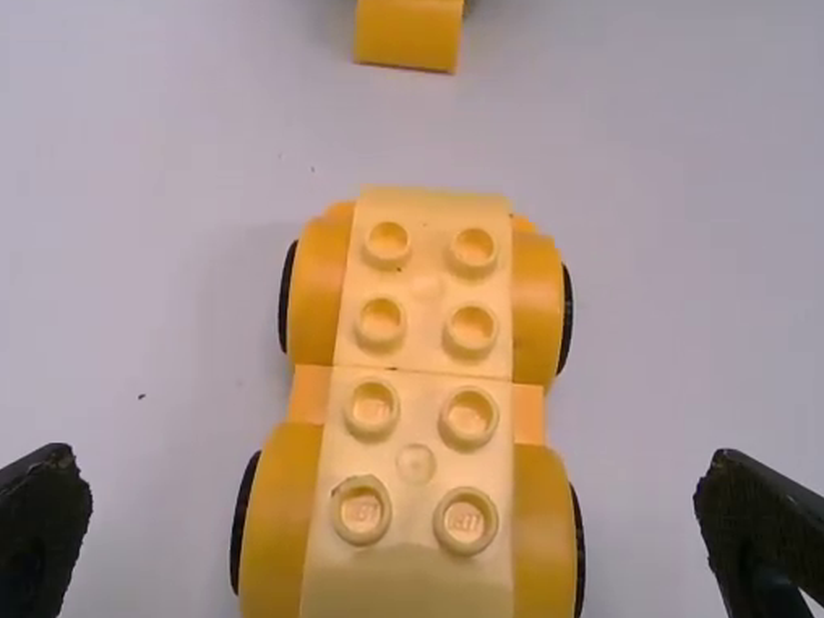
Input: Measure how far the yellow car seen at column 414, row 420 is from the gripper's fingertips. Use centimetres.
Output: 1.4 cm
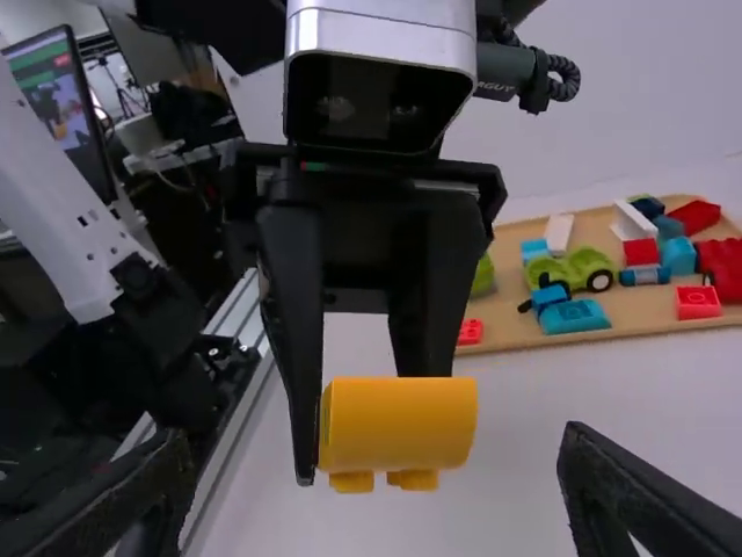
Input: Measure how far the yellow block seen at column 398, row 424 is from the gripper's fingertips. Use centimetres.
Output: 0.9 cm
